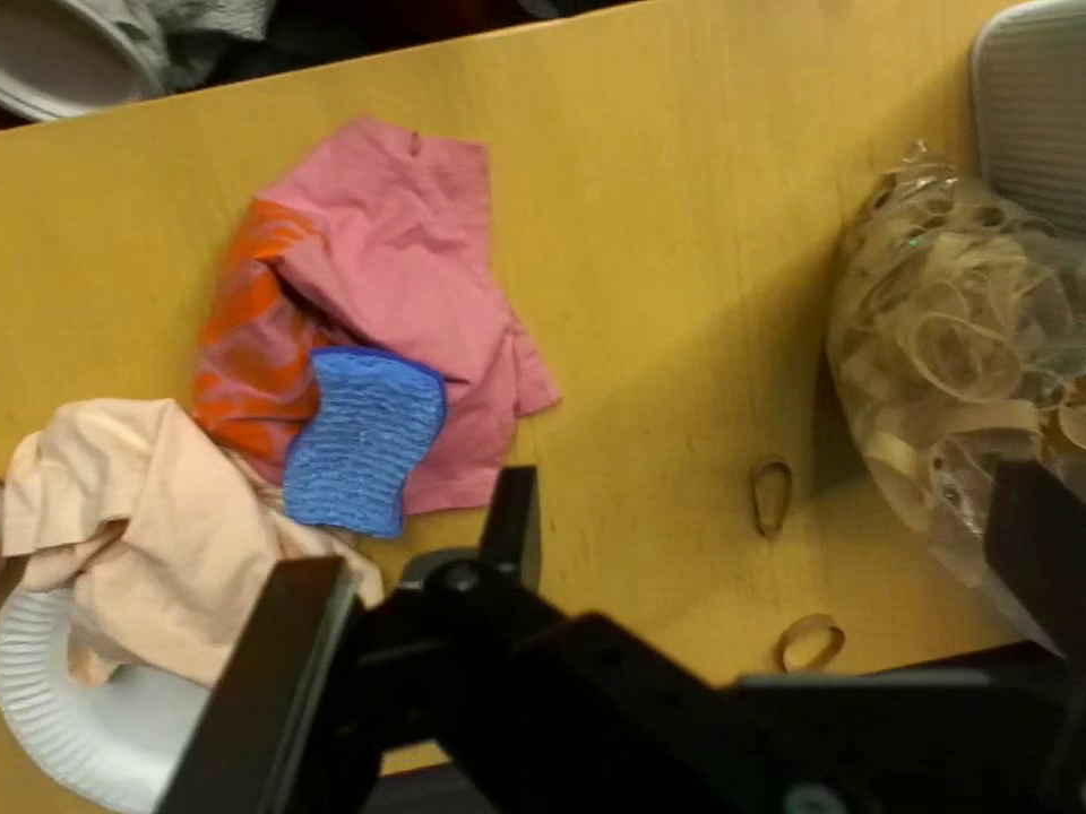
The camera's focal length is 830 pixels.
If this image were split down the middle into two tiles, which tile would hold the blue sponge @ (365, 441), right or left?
left

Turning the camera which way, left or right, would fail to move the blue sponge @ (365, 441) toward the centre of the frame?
right

